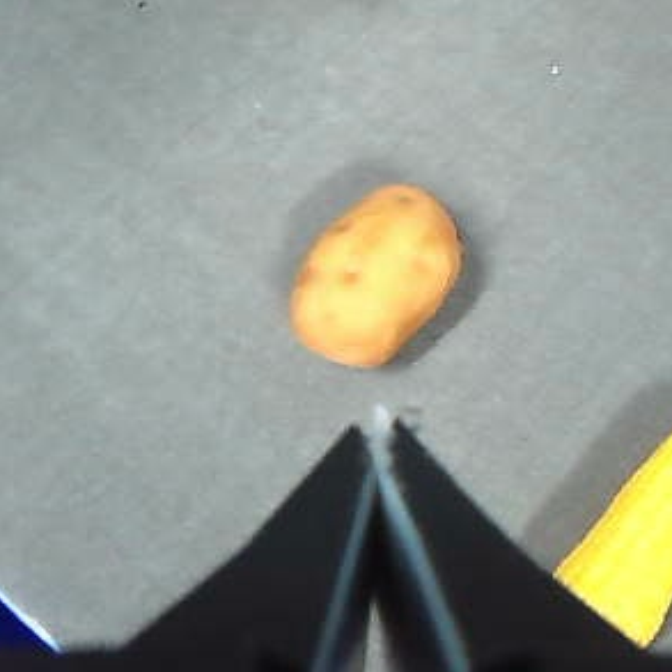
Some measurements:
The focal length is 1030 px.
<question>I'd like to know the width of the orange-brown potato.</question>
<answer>2.5 inches</answer>
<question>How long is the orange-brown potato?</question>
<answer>3.5 inches</answer>
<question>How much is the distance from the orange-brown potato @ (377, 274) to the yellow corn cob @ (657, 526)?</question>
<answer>6.1 inches</answer>
